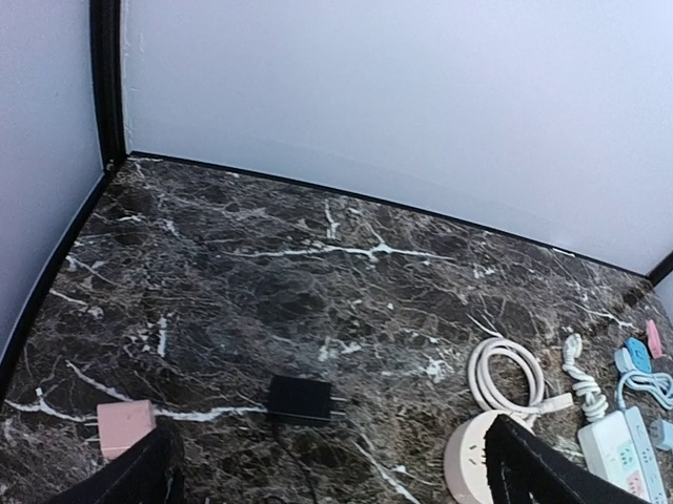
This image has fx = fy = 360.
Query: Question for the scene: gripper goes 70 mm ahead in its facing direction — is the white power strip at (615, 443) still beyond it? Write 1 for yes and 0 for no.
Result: 1
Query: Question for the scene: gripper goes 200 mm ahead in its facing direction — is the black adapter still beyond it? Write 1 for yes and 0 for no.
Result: 0
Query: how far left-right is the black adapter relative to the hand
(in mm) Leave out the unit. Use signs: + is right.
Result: -25
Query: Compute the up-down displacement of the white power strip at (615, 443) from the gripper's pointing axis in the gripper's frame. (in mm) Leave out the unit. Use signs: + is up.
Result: -239
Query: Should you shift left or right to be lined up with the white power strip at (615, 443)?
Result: right
